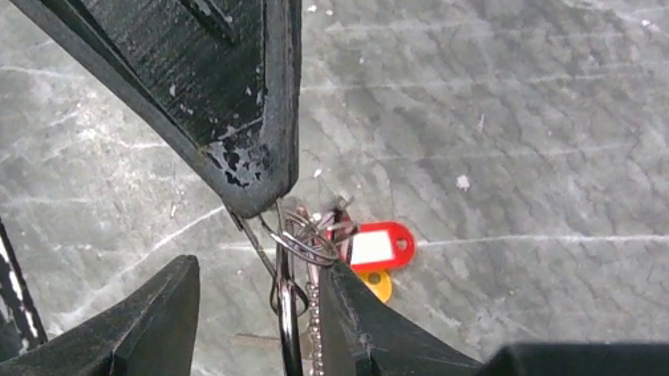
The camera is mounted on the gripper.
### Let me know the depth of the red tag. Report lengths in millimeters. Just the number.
269

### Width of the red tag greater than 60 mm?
no

